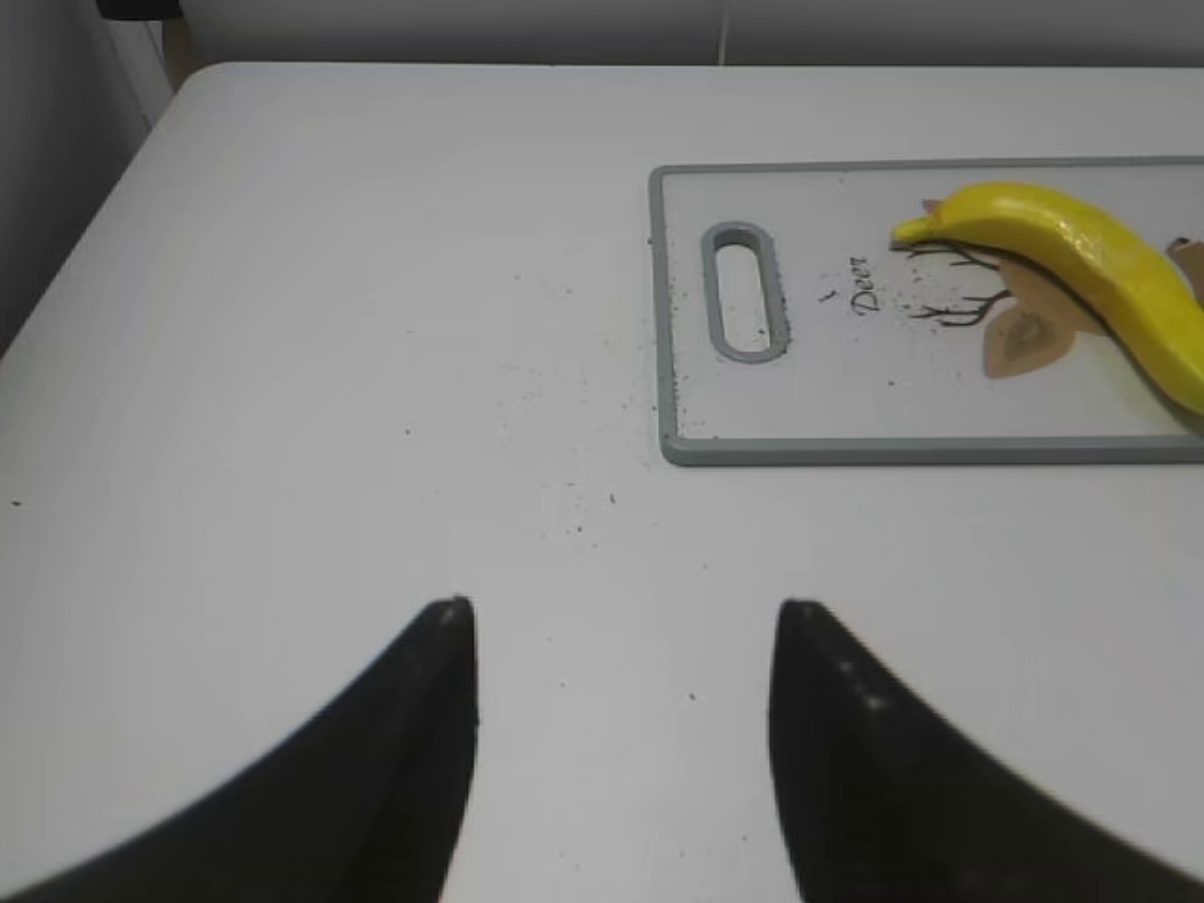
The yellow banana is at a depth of 45.3 cm.
